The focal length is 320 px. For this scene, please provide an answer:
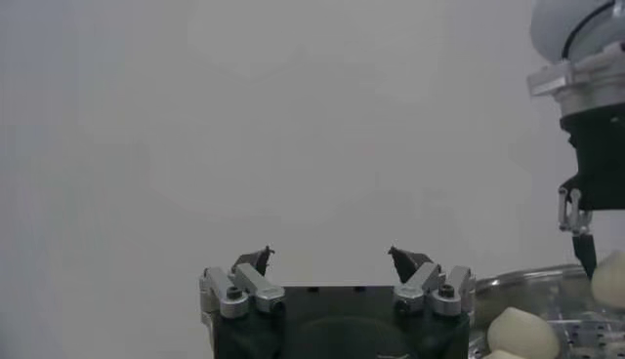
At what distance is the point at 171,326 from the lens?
0.57m

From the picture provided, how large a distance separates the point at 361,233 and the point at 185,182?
328 millimetres

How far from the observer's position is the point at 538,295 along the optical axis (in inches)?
17.98

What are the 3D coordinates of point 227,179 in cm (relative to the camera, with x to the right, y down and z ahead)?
(-15.2, -1.0, 57.1)

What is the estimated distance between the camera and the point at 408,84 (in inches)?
23.81

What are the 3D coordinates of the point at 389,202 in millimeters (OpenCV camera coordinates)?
(141, 32, 594)

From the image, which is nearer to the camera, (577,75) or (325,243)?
(577,75)

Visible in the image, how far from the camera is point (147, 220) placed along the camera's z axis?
56.4 centimetres

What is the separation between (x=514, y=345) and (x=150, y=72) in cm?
68.4

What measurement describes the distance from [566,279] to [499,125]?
0.32 metres

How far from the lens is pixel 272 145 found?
57.6 centimetres

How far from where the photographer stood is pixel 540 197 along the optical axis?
2.137 feet

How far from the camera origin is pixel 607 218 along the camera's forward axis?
62.7cm

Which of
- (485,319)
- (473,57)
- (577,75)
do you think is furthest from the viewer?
(473,57)

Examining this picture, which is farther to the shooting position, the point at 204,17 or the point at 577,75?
the point at 204,17

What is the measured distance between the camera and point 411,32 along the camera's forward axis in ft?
1.97

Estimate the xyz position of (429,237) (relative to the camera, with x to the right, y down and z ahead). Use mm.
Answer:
(226, 102, 623)

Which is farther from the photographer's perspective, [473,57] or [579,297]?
[473,57]

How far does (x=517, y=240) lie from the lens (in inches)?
25.51

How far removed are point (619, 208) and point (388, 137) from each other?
0.34 meters

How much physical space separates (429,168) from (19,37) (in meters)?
0.76

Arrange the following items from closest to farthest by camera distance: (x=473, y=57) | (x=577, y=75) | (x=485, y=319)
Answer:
(x=577, y=75) < (x=485, y=319) < (x=473, y=57)

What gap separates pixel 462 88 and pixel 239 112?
431 millimetres
